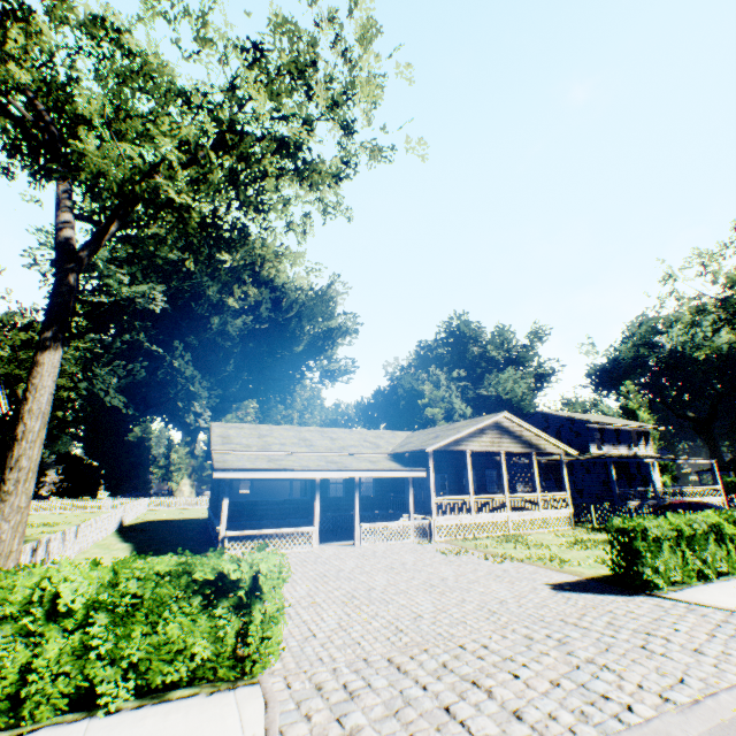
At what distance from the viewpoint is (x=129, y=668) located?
5.11 m

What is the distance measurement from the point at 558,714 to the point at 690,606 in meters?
6.59

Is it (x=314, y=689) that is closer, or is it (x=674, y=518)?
(x=314, y=689)

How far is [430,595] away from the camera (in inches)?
390

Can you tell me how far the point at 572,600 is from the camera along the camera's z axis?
9.34m

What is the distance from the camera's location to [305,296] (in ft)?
160

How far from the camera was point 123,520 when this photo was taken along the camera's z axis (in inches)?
1000

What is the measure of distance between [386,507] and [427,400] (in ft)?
88.0

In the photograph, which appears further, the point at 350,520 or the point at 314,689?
the point at 350,520

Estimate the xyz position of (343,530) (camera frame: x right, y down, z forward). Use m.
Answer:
(-1.46, 9.58, 21.67)

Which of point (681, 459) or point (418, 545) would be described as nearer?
point (418, 545)

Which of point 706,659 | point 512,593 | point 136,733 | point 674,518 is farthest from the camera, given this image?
point 674,518

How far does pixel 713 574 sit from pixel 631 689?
350 inches

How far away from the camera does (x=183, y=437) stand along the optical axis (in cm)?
4744

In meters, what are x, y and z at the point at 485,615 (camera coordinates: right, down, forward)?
(2.69, 5.65, 8.38)

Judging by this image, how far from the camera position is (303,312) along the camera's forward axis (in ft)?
174

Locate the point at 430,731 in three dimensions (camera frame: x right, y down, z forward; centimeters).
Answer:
(76, 444, 448)

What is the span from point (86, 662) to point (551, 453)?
2531 centimetres

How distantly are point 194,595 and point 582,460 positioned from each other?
109 ft

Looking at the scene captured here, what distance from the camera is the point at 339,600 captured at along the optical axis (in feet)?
31.2

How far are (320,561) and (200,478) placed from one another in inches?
2648

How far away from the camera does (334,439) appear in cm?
2442

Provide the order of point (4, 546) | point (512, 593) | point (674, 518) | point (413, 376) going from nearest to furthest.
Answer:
point (4, 546)
point (512, 593)
point (674, 518)
point (413, 376)
